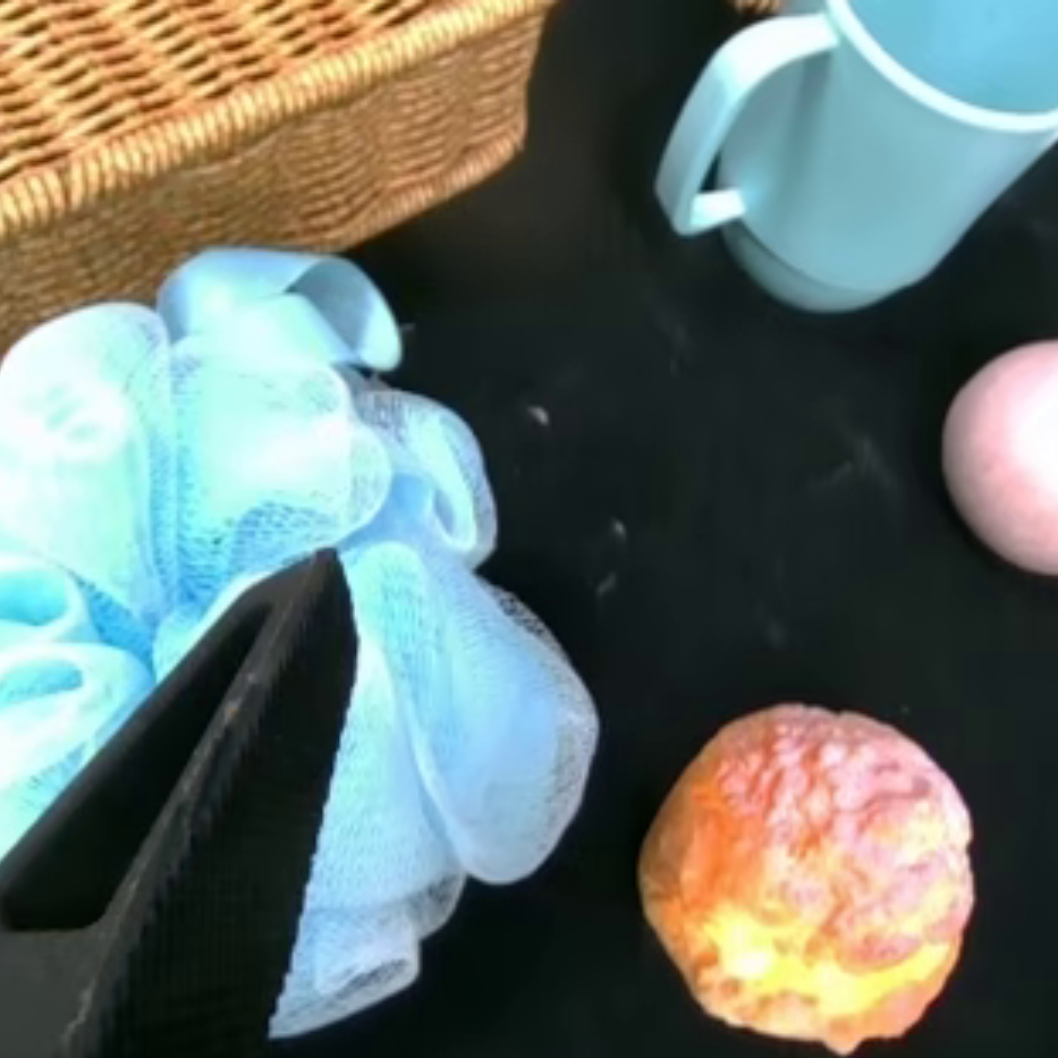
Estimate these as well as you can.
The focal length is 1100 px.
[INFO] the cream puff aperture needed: 7.4 cm
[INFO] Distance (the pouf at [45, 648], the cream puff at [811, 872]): 14.6 cm
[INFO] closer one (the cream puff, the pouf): The pouf
